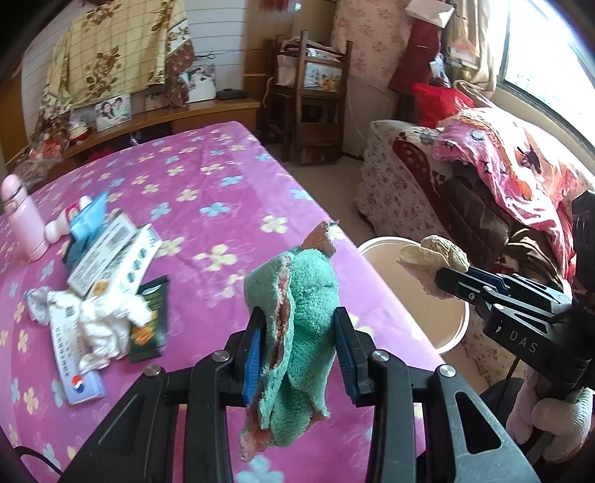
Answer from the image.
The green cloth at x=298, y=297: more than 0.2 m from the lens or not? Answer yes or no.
no

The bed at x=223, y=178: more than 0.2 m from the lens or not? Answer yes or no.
yes

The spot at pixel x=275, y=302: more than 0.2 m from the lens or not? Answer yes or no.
no

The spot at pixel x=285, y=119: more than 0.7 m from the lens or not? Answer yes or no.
yes

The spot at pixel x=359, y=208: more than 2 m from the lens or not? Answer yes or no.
no

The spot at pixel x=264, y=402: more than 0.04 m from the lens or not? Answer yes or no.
yes

